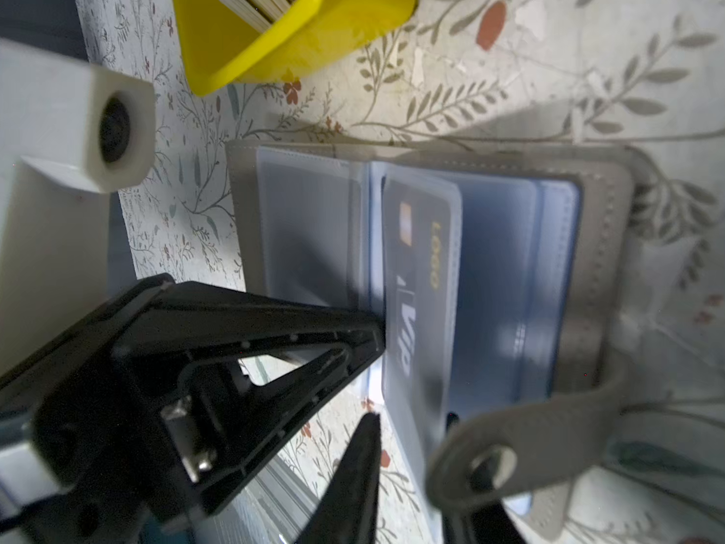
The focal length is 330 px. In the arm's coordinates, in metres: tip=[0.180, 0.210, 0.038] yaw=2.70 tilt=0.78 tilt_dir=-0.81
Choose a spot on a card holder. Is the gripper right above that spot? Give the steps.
Card holder: at (597, 262)
Where the gripper would land: (463, 383)
Offset right in the picture ≈ 0.039 m
Offset up in the picture ≈ 0.049 m
Picture right, in the arm's axes = (cos(yaw), sin(yaw)) = (cos(2.70), sin(2.70)) = (-0.904, 0.427)
Picture up, in the arm's axes = (-sin(yaw), cos(yaw)) = (-0.427, -0.904)
Move = offset right × picture right + offset up × picture up = 0.039 × (-0.904, 0.427) + 0.049 × (-0.427, -0.904) = (-0.056, -0.028) m
Goal = tip + move = (0.180, 0.210) + (-0.056, -0.028) = (0.124, 0.182) m
Length of the move = √((-0.056)² + (-0.028)²) = 0.063 m
Lined up (within 0.02 m)? 0.063 ≥ 0.02, so no
